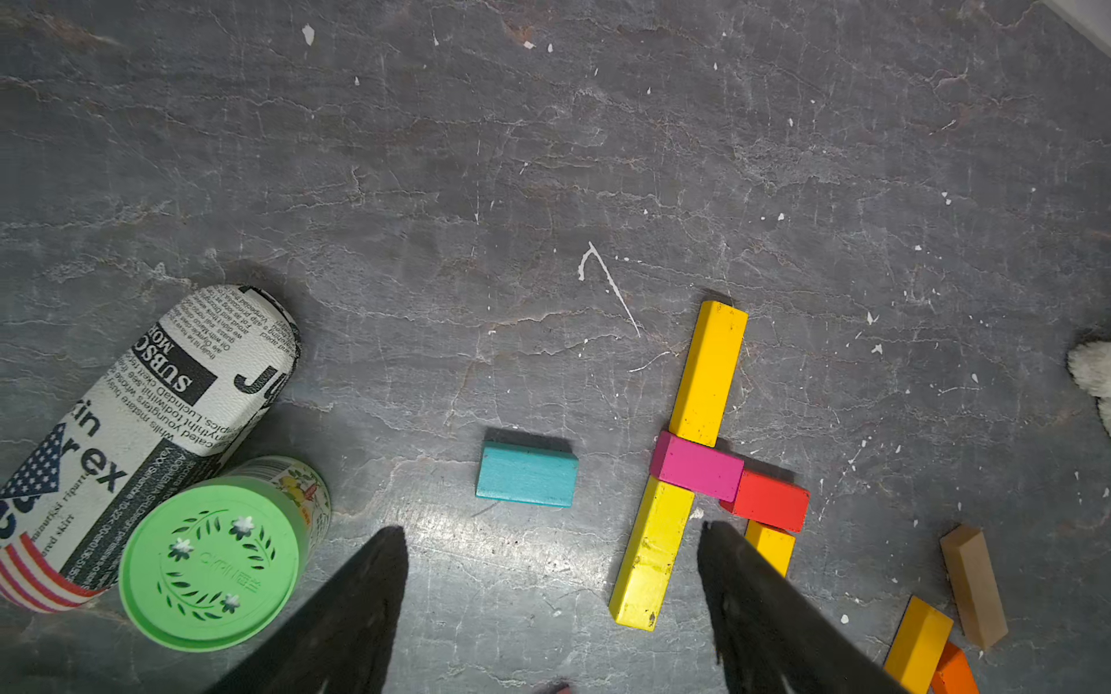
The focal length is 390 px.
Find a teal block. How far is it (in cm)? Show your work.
Location: (526, 474)
Edge pixels: (480, 469), (576, 481)
Size in pixels = √((576 − 480)² + (481 − 469)²) = 97 px
Actual size ≈ 6.0 cm
Distance from the camera = focal length × actual size ÷ size in pixels = 390 × 6.0 ÷ 97 = 24.1 cm
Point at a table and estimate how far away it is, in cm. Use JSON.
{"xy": [541, 179], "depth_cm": 25.5}
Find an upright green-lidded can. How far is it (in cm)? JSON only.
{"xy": [211, 562], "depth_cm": 17.1}
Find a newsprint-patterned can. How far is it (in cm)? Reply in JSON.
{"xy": [150, 421], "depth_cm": 17.5}
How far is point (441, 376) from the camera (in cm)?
24.1
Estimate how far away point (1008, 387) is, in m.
0.347
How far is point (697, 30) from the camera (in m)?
0.282
